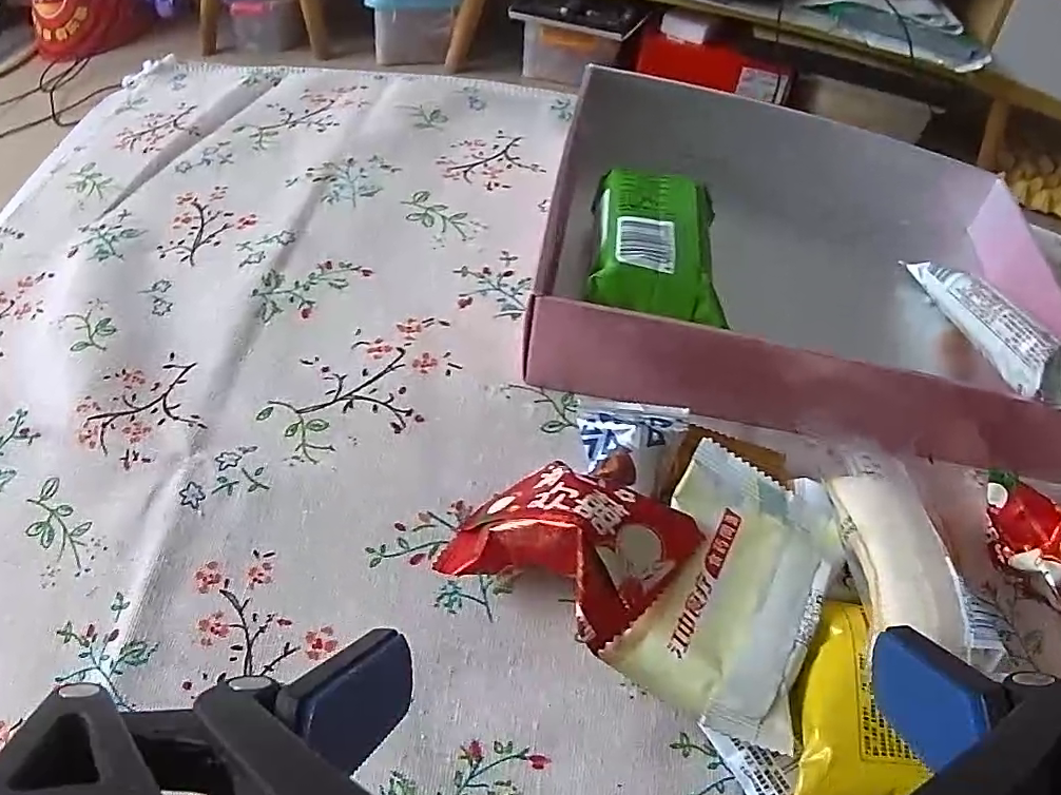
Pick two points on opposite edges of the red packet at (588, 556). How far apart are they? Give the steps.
Real span ~ 5.7 cm
Edge pixels: (485, 505), (659, 592)
Span in pixels = sqrt((659 - 485)**2 + (592 - 505)**2) = 195 px
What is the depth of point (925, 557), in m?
0.22
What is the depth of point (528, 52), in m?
1.05
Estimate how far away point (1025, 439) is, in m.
0.30
